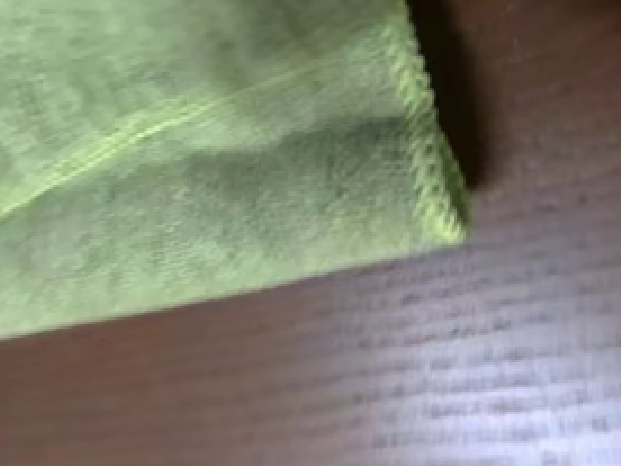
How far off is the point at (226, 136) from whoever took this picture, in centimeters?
approx. 13.8 centimeters

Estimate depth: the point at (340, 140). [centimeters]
approx. 12.7 centimeters

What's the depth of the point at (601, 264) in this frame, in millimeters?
approx. 121 millimeters

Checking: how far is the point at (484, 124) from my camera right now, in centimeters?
approx. 12.3 centimeters

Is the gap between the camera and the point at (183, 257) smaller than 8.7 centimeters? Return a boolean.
false

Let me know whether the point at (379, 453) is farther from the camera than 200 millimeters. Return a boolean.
false

